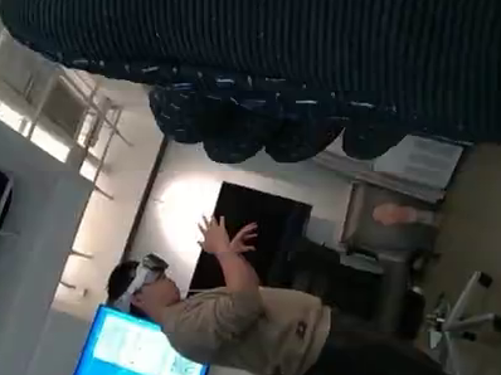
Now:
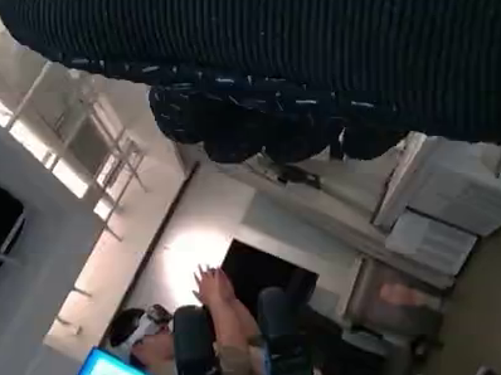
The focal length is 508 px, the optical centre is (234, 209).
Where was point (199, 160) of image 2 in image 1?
hidden
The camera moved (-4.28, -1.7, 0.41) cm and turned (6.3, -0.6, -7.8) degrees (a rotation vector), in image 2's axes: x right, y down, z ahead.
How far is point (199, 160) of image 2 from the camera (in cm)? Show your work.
Same point in image 1: hidden, so can't triangulate
Estimated depth: about 486.2 cm
